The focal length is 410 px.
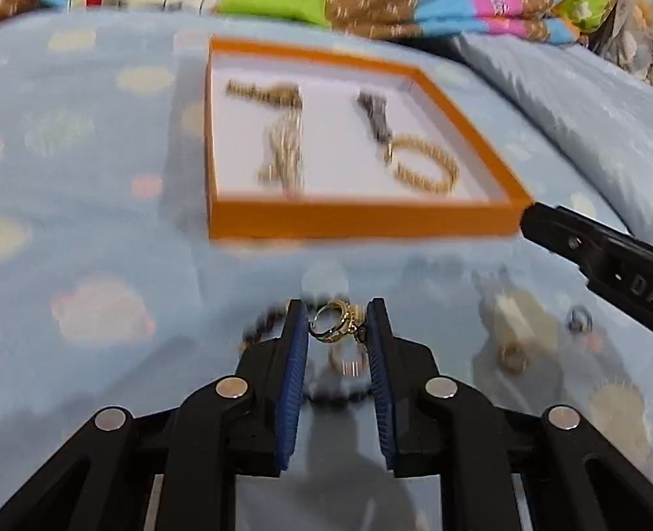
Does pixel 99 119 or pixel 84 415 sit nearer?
pixel 84 415

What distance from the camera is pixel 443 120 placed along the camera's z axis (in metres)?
0.333

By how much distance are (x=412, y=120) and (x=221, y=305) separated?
25.1 cm

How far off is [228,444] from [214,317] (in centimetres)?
11.1

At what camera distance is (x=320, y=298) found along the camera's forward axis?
19.5 centimetres

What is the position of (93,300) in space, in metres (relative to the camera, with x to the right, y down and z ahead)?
(-0.104, 0.019, 0.160)

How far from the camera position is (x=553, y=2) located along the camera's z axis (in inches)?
24.01

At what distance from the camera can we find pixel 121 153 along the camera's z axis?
0.220 metres

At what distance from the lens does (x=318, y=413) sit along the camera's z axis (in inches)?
6.25

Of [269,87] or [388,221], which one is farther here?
[269,87]

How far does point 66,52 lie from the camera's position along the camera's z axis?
10.74 inches

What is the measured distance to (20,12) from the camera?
329mm

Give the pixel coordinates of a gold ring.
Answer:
(332, 321)

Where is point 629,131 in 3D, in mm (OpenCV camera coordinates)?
(469, -188, 469)

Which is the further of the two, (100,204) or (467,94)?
(467,94)

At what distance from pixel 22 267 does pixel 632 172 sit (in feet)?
1.739

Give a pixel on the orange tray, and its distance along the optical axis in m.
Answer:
(362, 221), 0.211 m

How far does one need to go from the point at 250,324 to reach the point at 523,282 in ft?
0.567

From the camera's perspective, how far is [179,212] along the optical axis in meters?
0.205
